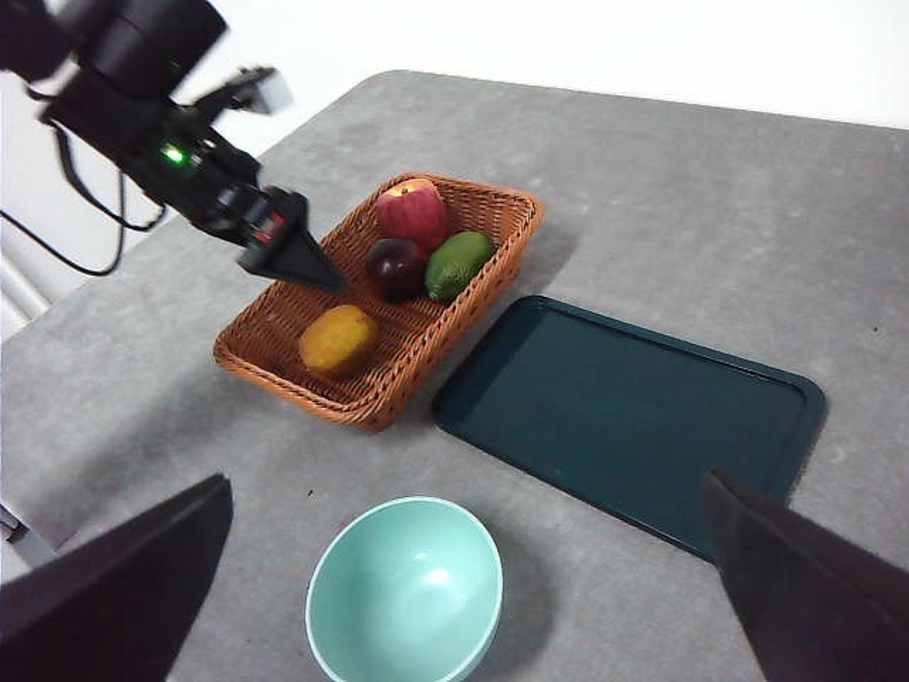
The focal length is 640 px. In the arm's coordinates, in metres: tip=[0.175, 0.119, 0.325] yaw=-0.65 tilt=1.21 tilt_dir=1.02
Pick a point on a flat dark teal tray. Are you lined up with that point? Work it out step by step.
Flat dark teal tray: pixel (629, 417)
Spot straight below the gripper: below the image
Error right in the image ~ 0.055 m
Error up in the image ~ 0.249 m
Image right, in the arm's axes = (cos(yaw), sin(yaw)) = (cos(-0.65), sin(-0.65)) = (0.796, -0.605)
Image up, in the arm's axes = (-sin(yaw), cos(yaw)) = (0.605, 0.796)
Move = error right * image right + error up * image up = 0.055 * (0.796, -0.605) + 0.249 * (0.605, 0.796) = (0.194, 0.165) m
Goal = tip + move = (0.175, 0.119) + (0.194, 0.165) = (0.369, 0.284) m
Distance to move = sqrt(0.194**2 + 0.165**2) = 0.255 m
Lined up (within 0.02 m)? 0.255 >= 0.02, so no
